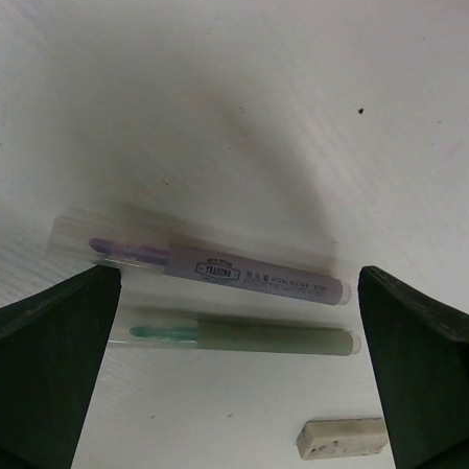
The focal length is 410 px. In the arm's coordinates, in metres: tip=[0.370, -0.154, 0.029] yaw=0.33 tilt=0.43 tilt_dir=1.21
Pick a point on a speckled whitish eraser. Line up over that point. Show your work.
Speckled whitish eraser: pixel (352, 437)
Where the gripper would land: (231, 259)
Gap right in the image: about 0.065 m
Gap up in the image: about -0.134 m
Image right, in the arm's axes = (cos(yaw), sin(yaw)) = (cos(0.33), sin(0.33)) = (0.946, 0.324)
Image up, in the arm's axes = (-sin(yaw), cos(yaw)) = (-0.324, 0.946)
Move = gap right * image right + gap up * image up = 0.065 * (0.946, 0.324) + (-0.134) * (-0.324, 0.946) = (0.105, -0.106) m
Goal = tip + move = (0.370, -0.154) + (0.105, -0.106) = (0.475, -0.260) m
Distance to move = sqrt(0.105^2 + (-0.106)^2) = 0.149 m
Lined up before the move (within 0.02 m)? 0.149 >= 0.02, so no
